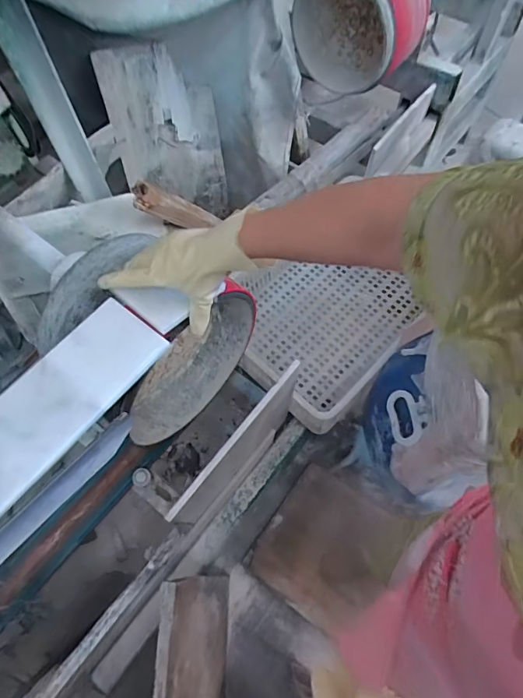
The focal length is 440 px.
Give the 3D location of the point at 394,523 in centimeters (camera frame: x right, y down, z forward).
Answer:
(33.5, 43.6, 110.4)

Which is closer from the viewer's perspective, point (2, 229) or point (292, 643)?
point (2, 229)

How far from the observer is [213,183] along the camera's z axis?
1.374 m

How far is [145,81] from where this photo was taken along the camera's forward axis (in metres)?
1.155

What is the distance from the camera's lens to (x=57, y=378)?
18.93 inches

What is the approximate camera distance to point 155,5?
0.979 metres

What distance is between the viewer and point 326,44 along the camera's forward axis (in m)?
1.089

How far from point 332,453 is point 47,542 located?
2.458ft

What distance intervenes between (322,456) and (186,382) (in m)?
0.569

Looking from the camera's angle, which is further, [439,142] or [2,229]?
[439,142]

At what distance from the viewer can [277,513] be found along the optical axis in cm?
114.2

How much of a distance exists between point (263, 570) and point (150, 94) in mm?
1258

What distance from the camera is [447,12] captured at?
137.4 centimetres

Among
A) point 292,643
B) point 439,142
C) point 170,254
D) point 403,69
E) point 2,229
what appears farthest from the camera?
point 439,142

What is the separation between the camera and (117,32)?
1041 mm

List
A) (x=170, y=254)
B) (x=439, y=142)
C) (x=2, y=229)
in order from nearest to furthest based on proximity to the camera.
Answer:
(x=170, y=254), (x=2, y=229), (x=439, y=142)

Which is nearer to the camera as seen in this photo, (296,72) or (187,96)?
(296,72)

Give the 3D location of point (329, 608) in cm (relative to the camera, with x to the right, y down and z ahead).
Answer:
(15.7, 59.6, 101.4)

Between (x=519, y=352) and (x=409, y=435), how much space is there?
0.622m

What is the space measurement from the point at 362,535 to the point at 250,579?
297 millimetres

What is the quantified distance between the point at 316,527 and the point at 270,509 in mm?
125

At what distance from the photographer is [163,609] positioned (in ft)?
1.747

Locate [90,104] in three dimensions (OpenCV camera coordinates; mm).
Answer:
(-467, -666, 1202)
